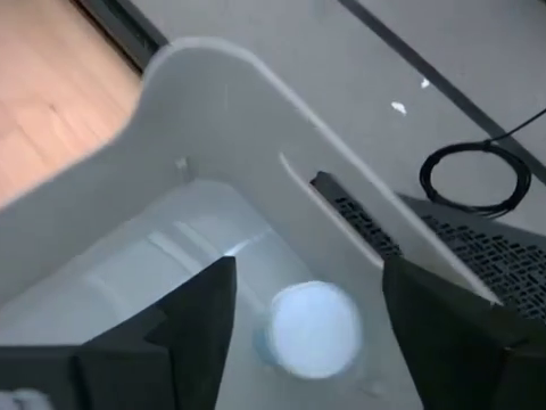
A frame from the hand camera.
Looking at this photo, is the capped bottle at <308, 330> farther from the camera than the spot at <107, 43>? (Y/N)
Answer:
N.
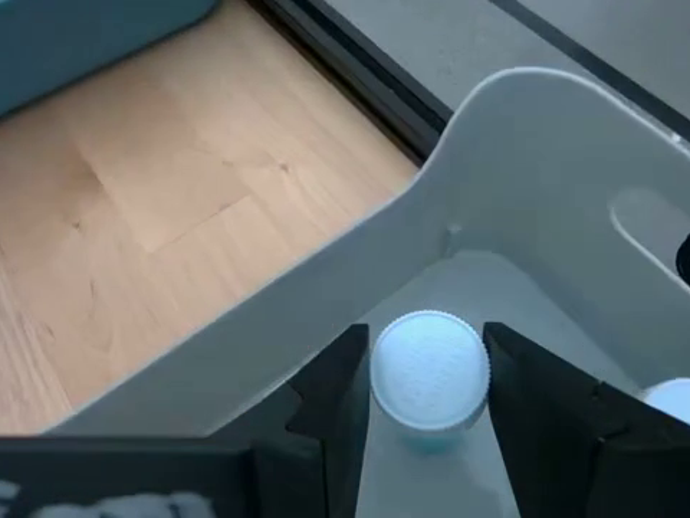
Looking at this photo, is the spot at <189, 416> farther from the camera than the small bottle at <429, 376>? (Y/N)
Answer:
Y.
